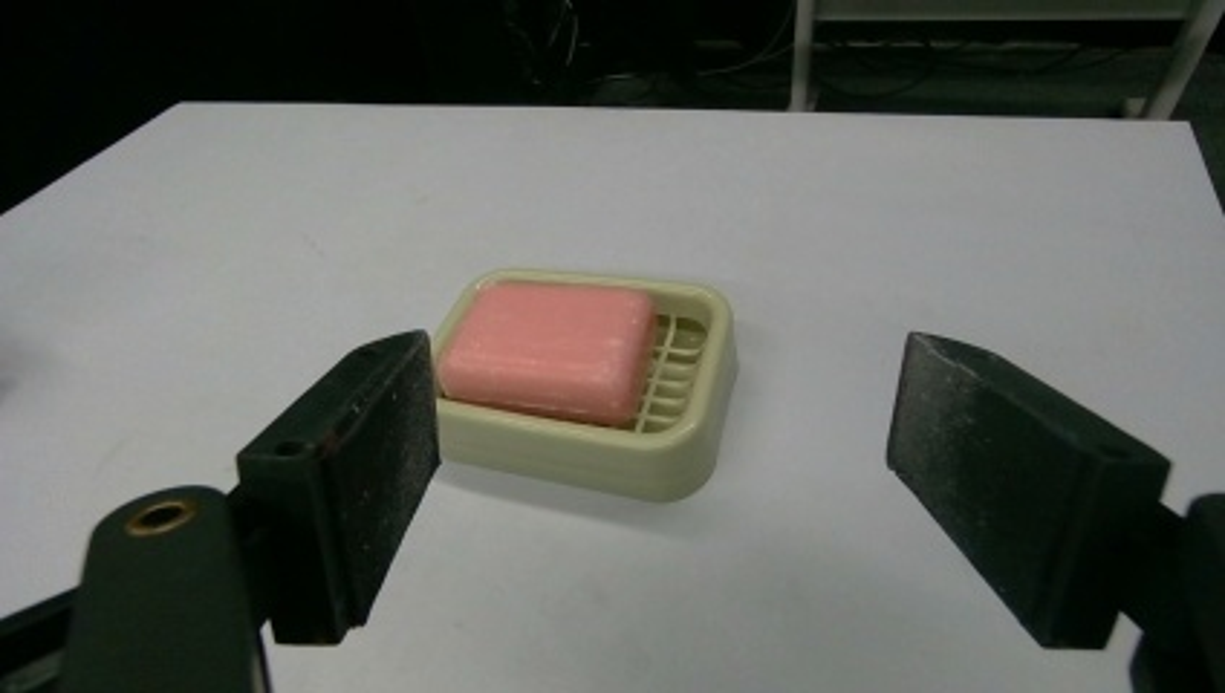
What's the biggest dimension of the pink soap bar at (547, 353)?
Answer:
Roughly 77 mm.
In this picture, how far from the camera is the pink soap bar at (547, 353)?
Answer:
Roughly 229 mm.
